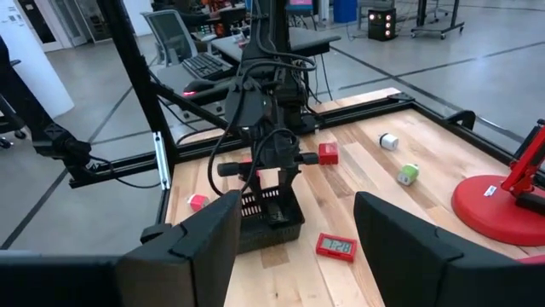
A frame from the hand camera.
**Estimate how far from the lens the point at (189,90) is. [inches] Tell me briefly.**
42.0in or so.

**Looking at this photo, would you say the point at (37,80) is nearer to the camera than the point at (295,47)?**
no

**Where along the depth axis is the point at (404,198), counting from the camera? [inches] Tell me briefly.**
Depth: 21.3in.

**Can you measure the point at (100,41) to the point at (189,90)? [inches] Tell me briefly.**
267.5in or so.

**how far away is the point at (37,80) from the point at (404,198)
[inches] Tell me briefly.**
They're about 177.4in apart.

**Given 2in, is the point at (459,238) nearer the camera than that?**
no

